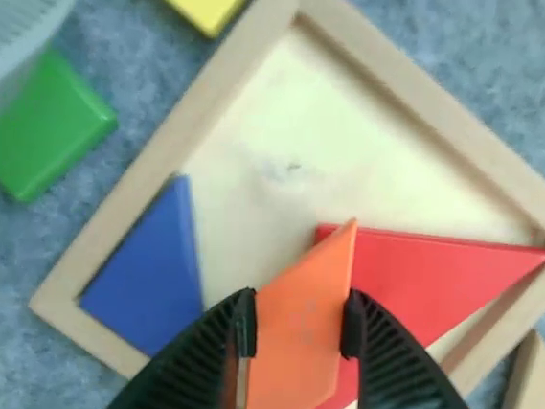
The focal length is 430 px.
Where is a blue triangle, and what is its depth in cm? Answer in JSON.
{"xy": [148, 281], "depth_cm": 11.9}
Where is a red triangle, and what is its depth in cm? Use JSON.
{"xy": [435, 270], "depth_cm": 12.2}
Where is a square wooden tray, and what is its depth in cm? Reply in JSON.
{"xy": [435, 122], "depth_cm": 11.8}
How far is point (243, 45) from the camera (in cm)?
11.2
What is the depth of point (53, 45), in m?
0.118
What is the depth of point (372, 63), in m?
0.114
